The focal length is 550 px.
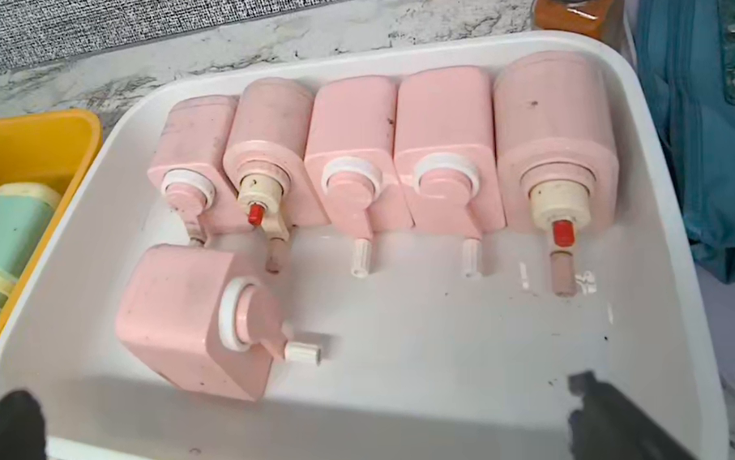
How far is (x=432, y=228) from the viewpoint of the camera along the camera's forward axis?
0.355 metres

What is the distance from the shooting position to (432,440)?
1.002 feet

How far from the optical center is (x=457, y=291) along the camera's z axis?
13.41 inches

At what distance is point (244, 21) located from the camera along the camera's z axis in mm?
617

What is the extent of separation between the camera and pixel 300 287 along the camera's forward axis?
36.9 cm

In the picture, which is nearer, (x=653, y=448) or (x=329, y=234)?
(x=653, y=448)

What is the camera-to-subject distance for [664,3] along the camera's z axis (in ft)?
1.354

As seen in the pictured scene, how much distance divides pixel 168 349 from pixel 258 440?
76 millimetres

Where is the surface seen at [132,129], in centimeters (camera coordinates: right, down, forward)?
(-18.8, -7.4, 40.9)

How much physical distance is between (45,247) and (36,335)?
5.2 cm

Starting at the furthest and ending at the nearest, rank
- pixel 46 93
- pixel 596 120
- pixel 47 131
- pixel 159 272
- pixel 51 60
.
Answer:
pixel 51 60 → pixel 46 93 → pixel 47 131 → pixel 159 272 → pixel 596 120

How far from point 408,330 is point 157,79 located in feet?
1.293

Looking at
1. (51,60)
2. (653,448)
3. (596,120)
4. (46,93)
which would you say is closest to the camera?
(653,448)

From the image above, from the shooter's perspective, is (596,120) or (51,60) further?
(51,60)

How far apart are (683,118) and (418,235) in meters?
0.165

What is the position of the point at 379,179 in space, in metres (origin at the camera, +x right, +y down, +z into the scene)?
(0.006, -0.029, 0.321)

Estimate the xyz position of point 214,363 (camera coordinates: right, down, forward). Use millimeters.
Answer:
(-80, 62, 289)

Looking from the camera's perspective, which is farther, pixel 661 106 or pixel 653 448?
pixel 661 106

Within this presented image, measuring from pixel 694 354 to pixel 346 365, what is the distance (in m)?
0.174

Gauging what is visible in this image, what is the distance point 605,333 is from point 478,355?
0.065 m

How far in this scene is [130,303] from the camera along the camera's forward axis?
0.296 m

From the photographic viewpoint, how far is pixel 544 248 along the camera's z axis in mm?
340

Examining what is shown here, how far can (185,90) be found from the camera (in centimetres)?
41.2
